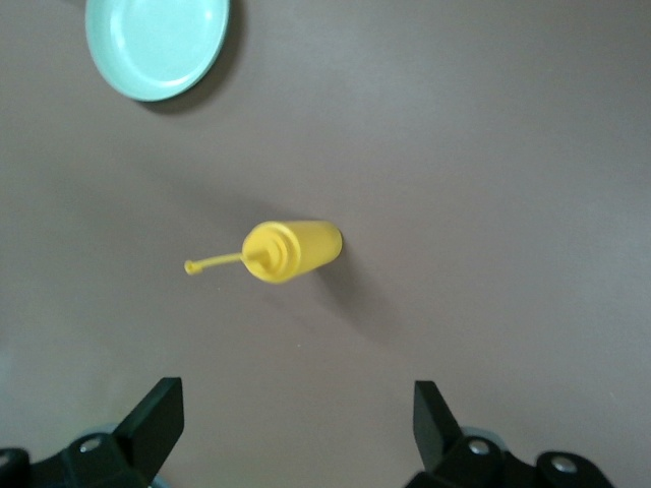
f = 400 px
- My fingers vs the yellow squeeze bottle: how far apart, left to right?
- Left by 2.3cm
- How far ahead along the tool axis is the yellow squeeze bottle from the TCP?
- 13.6cm
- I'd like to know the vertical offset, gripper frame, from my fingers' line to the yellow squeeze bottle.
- Up by 4.0cm
